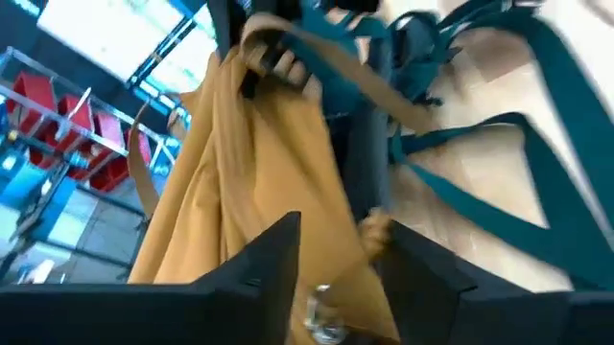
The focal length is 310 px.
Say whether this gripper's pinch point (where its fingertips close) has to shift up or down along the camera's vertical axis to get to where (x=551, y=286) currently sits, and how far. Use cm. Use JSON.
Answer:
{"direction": "down", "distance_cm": 5.0}

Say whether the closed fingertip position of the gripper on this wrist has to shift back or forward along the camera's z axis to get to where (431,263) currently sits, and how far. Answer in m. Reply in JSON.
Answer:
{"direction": "back", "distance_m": 0.041}

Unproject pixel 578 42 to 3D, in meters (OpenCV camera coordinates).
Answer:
(0.224, -0.111, 0.257)

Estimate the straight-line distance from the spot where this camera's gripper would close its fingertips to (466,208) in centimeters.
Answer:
17.6

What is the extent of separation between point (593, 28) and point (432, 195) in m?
0.191

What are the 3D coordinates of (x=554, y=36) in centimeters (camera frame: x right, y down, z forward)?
(21.4, -12.1, 26.8)

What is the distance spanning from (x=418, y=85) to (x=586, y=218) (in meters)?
0.155

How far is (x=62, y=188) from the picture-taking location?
7.608 ft

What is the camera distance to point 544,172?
0.224 m

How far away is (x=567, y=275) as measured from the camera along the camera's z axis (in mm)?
189

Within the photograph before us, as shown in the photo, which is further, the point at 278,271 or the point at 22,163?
the point at 22,163

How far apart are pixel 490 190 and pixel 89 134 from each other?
3.808m

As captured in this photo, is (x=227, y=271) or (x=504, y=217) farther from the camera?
(x=504, y=217)

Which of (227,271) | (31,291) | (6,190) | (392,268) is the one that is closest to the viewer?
(31,291)

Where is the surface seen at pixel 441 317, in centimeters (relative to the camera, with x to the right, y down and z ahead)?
(2.7, 2.9, 6.4)

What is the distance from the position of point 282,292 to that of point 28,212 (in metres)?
2.903

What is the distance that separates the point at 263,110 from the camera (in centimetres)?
20.6

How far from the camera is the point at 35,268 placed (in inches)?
81.44

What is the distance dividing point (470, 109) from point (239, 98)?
0.213 m

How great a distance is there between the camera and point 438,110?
0.309 metres

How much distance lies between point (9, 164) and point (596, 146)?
9.450 feet

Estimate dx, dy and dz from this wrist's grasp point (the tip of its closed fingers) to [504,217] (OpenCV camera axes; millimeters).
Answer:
(131, 11, 114)

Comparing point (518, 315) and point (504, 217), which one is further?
point (504, 217)

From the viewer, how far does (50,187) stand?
7.447 feet

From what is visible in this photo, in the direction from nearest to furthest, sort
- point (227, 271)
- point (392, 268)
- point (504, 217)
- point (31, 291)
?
point (31, 291) → point (227, 271) → point (392, 268) → point (504, 217)

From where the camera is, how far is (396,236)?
8.6cm

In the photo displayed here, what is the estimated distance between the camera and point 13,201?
2.127 meters
